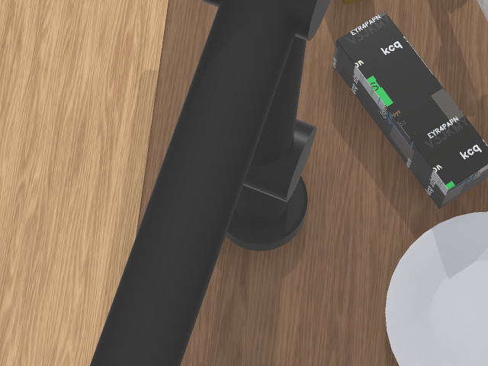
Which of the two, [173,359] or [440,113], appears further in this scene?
[440,113]

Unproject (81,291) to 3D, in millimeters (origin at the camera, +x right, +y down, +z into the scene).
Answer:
(-261, 174, 2091)

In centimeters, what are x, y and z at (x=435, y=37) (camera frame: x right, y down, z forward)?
(22.3, -16.9, 151.4)

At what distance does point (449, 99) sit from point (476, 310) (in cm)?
23.0

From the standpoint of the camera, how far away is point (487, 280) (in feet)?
4.649

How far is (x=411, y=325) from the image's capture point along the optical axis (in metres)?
1.394

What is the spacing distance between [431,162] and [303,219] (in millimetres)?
151

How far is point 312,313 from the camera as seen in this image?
1.411 metres

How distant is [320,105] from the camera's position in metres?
1.488

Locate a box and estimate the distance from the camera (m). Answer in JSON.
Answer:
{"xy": [412, 109], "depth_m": 1.412}

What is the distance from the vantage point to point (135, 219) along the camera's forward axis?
2.130m

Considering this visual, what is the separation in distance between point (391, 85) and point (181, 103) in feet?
0.796

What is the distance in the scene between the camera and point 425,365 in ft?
4.523

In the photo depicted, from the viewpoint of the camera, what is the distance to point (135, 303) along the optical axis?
903 millimetres

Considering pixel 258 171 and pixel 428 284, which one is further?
pixel 428 284

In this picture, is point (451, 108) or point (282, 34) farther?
point (451, 108)

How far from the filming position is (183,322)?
91.0cm

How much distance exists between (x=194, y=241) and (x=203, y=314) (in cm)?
51.1
